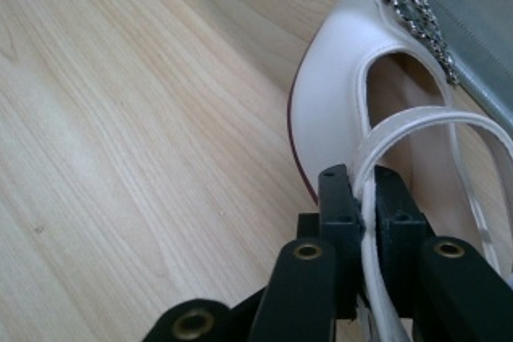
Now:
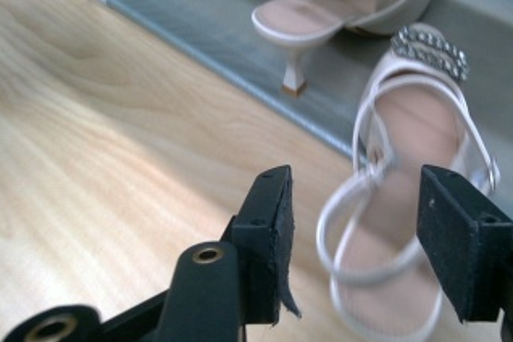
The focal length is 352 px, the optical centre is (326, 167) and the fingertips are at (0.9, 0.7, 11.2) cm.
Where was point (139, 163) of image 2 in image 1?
[178, 4]
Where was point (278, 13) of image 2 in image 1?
out of view
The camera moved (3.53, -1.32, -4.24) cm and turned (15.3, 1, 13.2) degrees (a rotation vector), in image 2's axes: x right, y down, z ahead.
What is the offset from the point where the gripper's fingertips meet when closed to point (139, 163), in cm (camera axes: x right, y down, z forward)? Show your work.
Same point in image 1: (178, 4)
Lens distortion: small
Corrected for the turn = (178, 4) rotated by (-15.3, -1, -13.2) degrees = (160, 141)
Shift in y = 141 - 163 = -22 px
Pixels from centre = 141 - 167 = -26 px
Depth = (focal length × move down - pixels from centre × move ahead) / shift = (352 × (-1.32) - (-26) × (-4.24)) / (-22) = (-464.64 - 110.24) / (-22) = -574.88 / (-22) = 26.1 cm
Right of the camera = (x - centre x) × depth / focal length = (139 - 326) × 26.1 / 352 = -13.9 cm
Down from the camera = (y - centre y) × depth / focal length = (163 - 167) × 26.1 / 352 = -0.3 cm
Offset = (right, down, depth) - fingertips = (-13.9, -0.3, 26.1) - (0.9, 0.7, 11.2) = (-14.8, -1.0, 14.9) cm
Between the fingers? no
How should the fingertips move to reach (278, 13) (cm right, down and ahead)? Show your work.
Same point in image 1: out of view, so can't triangulate
Estimated depth ≈ 23.0 cm
Right of the camera = (x - centre x) × depth / focal length = (278 - 326) × 23.0 / 352 = -3.1 cm
Down from the camera = (y - centre y) × depth / focal length = (13 - 167) × 23.0 / 352 = -10.1 cm
Offset = (right, down, depth) - fingertips = (-3.1, -10.1, 23.0) - (0.9, 0.7, 11.2) = (-4.0, -10.8, 11.8) cm
Between the fingers? no
